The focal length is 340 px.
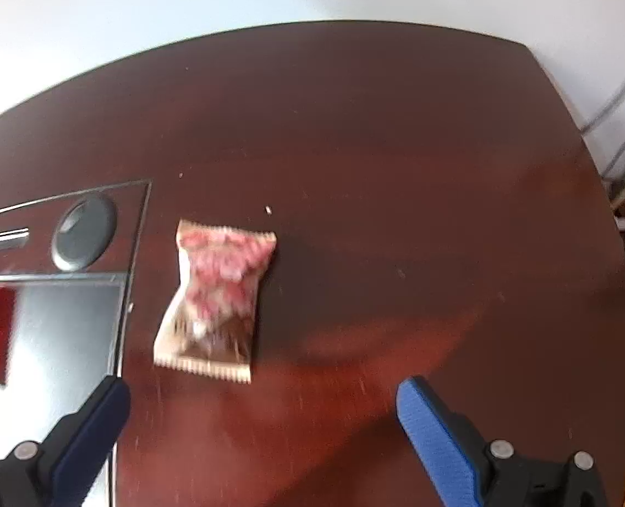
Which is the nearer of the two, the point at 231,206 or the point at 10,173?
the point at 231,206

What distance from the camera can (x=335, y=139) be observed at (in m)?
0.21

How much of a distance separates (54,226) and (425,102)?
29.6 centimetres

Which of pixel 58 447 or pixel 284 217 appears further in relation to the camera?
pixel 284 217

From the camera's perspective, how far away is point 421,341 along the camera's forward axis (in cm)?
16.2

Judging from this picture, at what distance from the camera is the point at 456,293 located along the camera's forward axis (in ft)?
0.56

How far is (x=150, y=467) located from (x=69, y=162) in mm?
250

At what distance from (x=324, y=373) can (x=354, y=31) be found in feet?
0.95

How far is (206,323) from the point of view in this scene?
0.511 ft

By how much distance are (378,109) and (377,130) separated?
0.02m

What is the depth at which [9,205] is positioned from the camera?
8.69 inches

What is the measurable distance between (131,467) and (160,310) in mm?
95

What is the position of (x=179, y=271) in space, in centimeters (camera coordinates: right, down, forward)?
(-7.6, 0.9, 18.3)

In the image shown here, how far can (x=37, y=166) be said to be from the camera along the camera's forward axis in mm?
234

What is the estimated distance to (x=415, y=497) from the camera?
131 millimetres

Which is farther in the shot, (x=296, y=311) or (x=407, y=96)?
(x=407, y=96)

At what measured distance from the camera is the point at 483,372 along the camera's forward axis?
0.505 ft

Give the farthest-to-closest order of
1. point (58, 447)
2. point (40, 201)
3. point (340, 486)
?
point (40, 201), point (340, 486), point (58, 447)

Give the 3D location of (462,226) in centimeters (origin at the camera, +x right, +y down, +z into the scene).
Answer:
(8.9, -1.7, 18.5)

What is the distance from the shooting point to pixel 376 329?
6.53 inches

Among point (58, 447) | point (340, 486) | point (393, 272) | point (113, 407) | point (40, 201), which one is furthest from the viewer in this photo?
point (40, 201)

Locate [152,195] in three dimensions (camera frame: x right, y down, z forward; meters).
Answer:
(-0.105, -0.040, 0.205)

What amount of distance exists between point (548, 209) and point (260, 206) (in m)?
0.19
